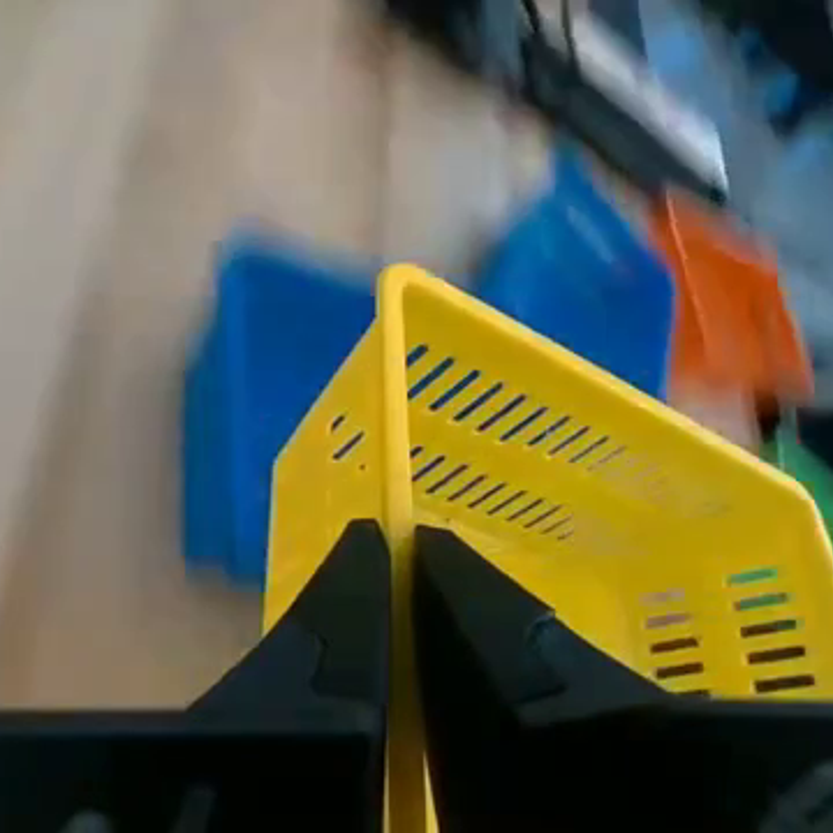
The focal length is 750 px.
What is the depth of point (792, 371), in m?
0.558
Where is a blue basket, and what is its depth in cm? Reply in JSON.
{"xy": [295, 301], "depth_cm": 28.9}
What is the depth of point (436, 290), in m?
0.141
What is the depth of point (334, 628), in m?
0.072
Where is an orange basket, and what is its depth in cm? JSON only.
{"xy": [736, 338], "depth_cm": 53.9}
